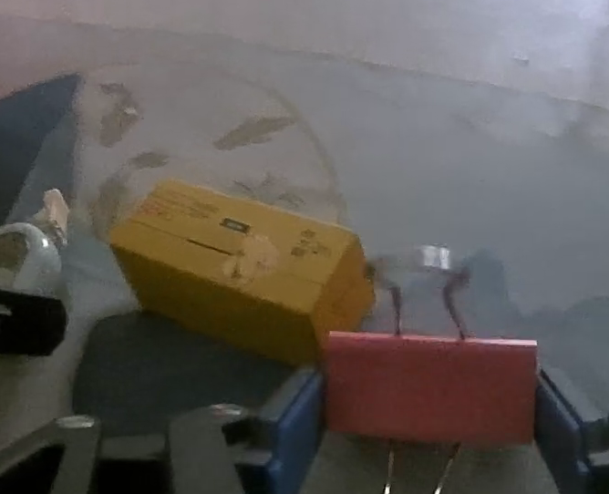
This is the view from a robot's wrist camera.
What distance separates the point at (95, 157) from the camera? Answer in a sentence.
Seen from the camera, the point at (95, 157) lies at a depth of 0.277 m.
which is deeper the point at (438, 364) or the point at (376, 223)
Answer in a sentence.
Ranking the point at (438, 364) and the point at (376, 223) by depth, the farther comes out as the point at (376, 223).
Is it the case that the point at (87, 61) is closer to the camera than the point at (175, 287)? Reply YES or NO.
NO
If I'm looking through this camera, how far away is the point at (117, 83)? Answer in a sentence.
Relative to the camera, the point at (117, 83) sits at a depth of 0.313 m.
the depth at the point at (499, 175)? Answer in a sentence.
From where the picture was taken, the point at (499, 175) is about 0.235 m away.
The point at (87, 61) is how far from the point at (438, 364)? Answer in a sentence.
The distance from the point at (438, 364) to the point at (87, 61) is 0.274 m.
